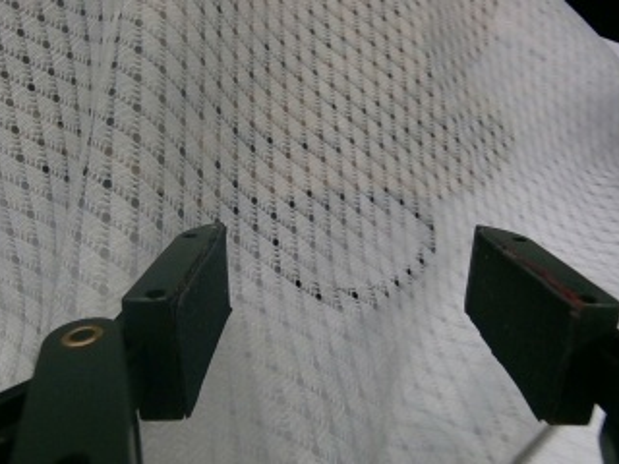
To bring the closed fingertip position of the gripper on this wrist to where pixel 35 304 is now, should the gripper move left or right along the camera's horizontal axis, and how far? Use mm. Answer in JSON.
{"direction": "left", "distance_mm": 97}

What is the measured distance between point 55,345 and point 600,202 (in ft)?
0.690

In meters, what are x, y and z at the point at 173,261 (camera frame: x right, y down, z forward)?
(-0.027, 0.006, 0.082)

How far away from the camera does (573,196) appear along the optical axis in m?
0.189

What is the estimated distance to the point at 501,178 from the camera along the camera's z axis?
19.2cm

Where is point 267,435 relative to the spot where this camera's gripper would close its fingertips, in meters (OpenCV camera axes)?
(-0.021, 0.052, 0.009)

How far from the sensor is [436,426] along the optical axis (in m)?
0.125

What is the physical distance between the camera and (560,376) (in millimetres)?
69

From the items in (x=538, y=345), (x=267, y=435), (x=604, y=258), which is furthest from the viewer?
(x=604, y=258)

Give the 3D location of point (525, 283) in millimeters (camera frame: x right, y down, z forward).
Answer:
(41, 10, 79)

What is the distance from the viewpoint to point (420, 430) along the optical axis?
0.125m

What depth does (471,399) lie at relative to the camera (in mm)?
130

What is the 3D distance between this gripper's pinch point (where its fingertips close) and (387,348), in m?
0.046

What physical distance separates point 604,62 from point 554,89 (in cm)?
3.1

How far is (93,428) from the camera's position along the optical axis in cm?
4.9

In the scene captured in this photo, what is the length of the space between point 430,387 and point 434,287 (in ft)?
0.126

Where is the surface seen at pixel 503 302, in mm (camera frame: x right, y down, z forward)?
(40, 14, 86)

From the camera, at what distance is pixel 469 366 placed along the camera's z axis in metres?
0.138

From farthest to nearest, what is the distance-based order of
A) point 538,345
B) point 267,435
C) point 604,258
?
point 604,258 > point 267,435 > point 538,345

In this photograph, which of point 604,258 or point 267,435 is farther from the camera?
point 604,258

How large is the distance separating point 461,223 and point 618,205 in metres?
0.072

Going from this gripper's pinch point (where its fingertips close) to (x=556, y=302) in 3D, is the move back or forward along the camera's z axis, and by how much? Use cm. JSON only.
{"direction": "back", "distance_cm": 4.3}

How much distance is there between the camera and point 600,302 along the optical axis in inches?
2.63

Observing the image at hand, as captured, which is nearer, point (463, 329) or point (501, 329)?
point (501, 329)

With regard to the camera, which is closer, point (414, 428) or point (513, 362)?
point (513, 362)

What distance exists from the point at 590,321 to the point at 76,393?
0.077m
